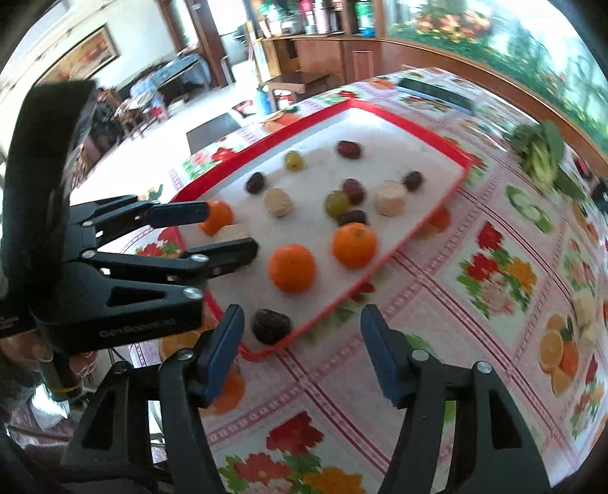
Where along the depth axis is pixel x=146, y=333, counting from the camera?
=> The z-distance from the camera to pixel x=146, y=333 is 3.0 inches.
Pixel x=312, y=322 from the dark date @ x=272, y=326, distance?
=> Straight-line distance, pixel x=312, y=322 to the dark date @ x=272, y=326: 1.1 inches.
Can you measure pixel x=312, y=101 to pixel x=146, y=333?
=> A straight line from pixel x=312, y=101 to pixel x=146, y=333 would be 15.7 inches long.
